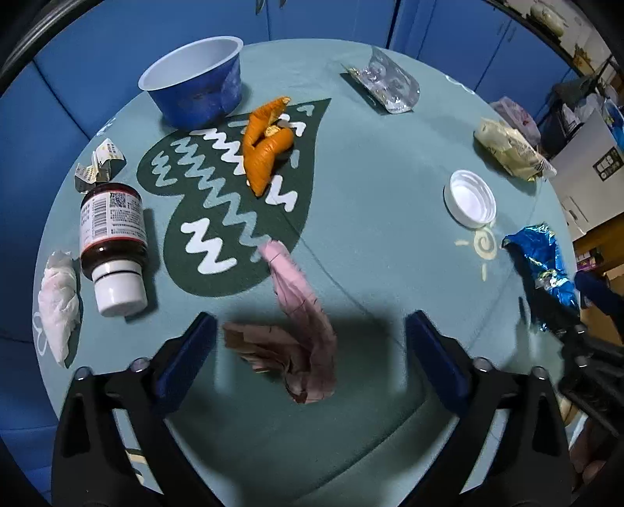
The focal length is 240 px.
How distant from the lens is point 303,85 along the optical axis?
6.90 inches

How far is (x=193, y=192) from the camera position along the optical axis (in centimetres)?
13.7

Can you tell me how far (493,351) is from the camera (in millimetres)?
106

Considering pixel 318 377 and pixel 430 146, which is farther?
pixel 430 146

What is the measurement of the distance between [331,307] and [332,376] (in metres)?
0.036

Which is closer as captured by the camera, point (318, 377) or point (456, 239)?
point (318, 377)

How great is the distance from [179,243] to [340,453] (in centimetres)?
14.7

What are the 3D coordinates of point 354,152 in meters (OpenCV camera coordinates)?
(0.029, -0.065, 0.149)

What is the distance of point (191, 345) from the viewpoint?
0.082 meters

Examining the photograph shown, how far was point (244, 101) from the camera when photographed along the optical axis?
167mm

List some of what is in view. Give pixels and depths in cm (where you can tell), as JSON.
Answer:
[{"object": "crumpled pink paper", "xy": [300, 324]}, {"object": "round teal table", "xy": [371, 203], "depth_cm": 13.6}]

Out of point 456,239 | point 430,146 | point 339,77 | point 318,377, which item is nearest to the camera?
point 318,377

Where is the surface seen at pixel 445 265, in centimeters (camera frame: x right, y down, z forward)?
(7.8, 0.8, 12.5)

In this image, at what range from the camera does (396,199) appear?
13.8 cm

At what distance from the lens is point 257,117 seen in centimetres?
13.9

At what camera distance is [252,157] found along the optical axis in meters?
0.129

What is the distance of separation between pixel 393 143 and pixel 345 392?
0.527 feet

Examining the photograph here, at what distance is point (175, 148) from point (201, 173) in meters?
0.041
